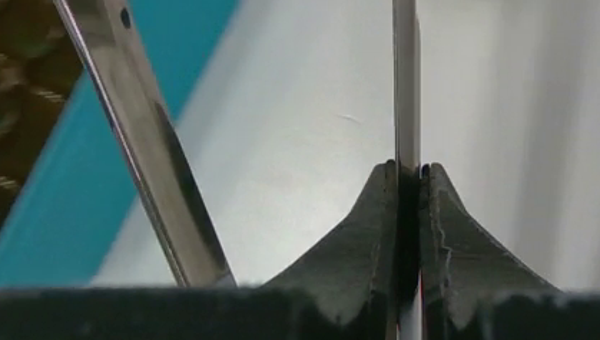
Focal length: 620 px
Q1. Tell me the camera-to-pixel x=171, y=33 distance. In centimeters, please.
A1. 27.6 centimeters

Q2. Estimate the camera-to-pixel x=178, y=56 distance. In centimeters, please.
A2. 28.8 centimeters

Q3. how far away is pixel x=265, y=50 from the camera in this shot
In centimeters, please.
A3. 29.2 centimeters

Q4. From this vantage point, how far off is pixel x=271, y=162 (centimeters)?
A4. 28.6 centimeters

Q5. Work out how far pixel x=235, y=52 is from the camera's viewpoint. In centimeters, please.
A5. 29.9 centimeters

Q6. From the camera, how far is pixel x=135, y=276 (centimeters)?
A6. 31.5 centimeters

